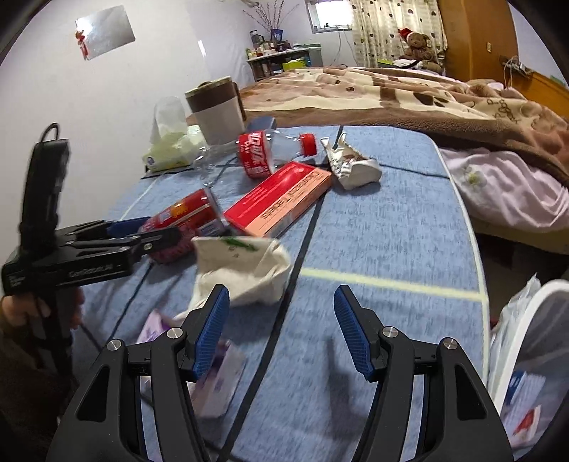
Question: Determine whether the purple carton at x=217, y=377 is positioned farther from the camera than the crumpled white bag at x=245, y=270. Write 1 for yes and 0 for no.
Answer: 0

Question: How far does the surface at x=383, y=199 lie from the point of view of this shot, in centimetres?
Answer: Somewhere near 20 cm.

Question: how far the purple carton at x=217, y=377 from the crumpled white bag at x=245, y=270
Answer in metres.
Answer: It's about 0.08 m.

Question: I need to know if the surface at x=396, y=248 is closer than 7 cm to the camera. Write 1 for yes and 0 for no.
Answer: 0

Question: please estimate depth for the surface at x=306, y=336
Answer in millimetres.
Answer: Roughly 136 mm.

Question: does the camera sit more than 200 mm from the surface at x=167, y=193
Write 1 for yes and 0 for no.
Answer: 1

